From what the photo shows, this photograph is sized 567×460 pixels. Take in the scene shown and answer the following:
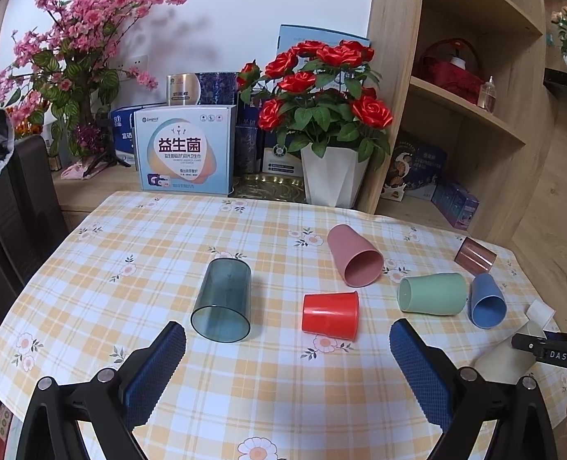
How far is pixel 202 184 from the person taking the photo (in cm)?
65.5

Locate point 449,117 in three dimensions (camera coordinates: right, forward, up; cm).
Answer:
(60.5, 72.3, 43.0)

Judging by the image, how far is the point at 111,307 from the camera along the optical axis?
294 mm

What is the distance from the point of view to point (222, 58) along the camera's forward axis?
2.299ft

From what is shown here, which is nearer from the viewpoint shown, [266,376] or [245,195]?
[266,376]

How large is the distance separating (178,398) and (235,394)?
0.212 ft

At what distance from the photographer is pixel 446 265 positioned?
478mm

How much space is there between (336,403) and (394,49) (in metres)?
0.67

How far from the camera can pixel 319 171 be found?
55.2cm

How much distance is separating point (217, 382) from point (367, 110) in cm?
46.6

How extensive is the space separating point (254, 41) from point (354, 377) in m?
0.92

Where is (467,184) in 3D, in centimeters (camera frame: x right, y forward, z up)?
(63.8, 70.5, 17.1)

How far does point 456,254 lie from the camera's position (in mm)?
523

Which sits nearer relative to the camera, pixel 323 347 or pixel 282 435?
pixel 282 435

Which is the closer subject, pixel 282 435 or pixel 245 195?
pixel 282 435

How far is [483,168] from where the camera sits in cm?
61.8

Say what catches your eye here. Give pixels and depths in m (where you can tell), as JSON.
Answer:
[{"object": "dark chair", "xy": [8, 206]}, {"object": "checked yellow cloth", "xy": [247, 387], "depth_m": 0.237}, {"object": "beige cup", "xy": [502, 358]}, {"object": "box", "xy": [183, 153], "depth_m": 0.605}, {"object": "rose pot", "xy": [331, 173], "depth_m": 0.542}]

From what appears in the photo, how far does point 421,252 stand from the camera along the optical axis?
50.6 centimetres
